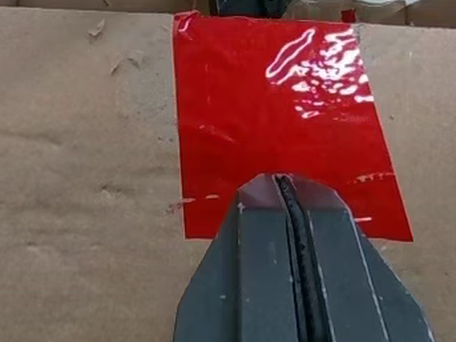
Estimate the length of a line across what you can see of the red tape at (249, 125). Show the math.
Physical size ≈ 4.6 cm
Edge pixels: (178, 124), (381, 127)
Size in the image = sqrt((381 - 178)^2 + (127 - 124)^2) = 203 px
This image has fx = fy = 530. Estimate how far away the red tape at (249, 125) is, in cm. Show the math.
Distance from the camera = focal length * physical size / size in the image = 530 * 4.6 / 203 = 12.0 cm
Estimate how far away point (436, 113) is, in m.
0.125
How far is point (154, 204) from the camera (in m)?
0.106
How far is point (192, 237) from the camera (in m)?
0.102
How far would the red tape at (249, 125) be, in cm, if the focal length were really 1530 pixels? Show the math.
Distance from the camera = focal length * physical size / size in the image = 1530 * 4.6 / 203 = 34.7 cm
